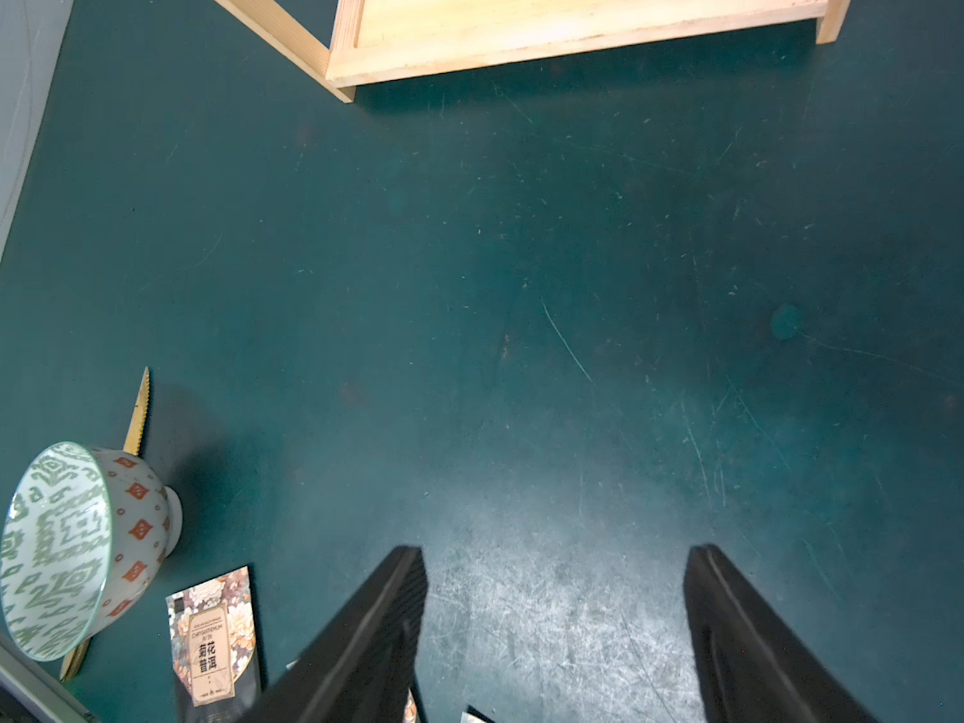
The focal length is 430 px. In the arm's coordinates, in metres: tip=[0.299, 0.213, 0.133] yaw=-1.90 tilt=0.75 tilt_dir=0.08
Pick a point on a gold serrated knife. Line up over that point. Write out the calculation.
Gold serrated knife: at (138, 415)
Going straight down, the gripper lands at: (633, 497)
Gap right in the image ≈ -0.388 m
Gap up in the image ≈ 0.037 m
Image right, in the arm's axes = (cos(yaw), sin(yaw)) = (cos(-1.90), sin(-1.90)) = (-0.323, -0.946)
Image up, in the arm's axes = (-sin(yaw), cos(yaw)) = (0.946, -0.323)
Move = gap right * image right + gap up * image up = -0.388 * (-0.323, -0.946) + 0.037 * (0.946, -0.323) = (0.160, 0.355) m
Goal = tip + move = (0.299, 0.213) + (0.160, 0.355) = (0.459, 0.568) m
Distance to move = sqrt(0.160^2 + 0.355^2) = 0.389 m
Lined up before moving (within 0.02 m)? 0.389 >= 0.02, so no
